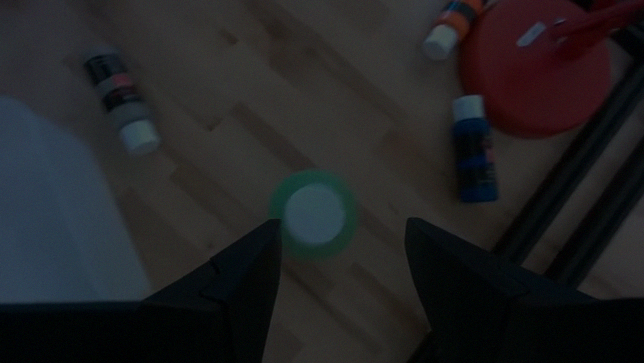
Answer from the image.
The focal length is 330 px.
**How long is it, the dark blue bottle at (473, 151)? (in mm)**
About 100 mm.

